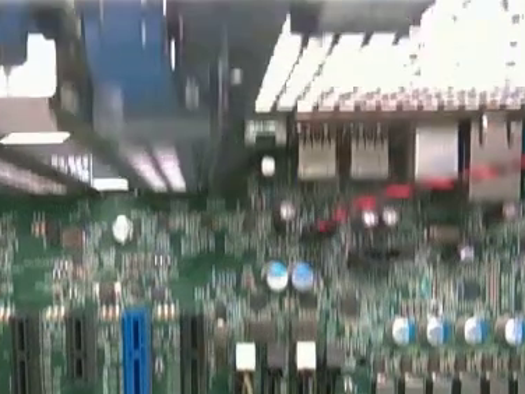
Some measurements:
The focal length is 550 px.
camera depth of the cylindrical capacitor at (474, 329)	7.8 inches
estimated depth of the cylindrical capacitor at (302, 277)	7.8 inches
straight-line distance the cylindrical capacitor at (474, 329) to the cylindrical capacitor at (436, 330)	0.6 inches
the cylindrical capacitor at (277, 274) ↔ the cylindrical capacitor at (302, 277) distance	0.4 inches
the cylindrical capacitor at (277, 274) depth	7.8 inches
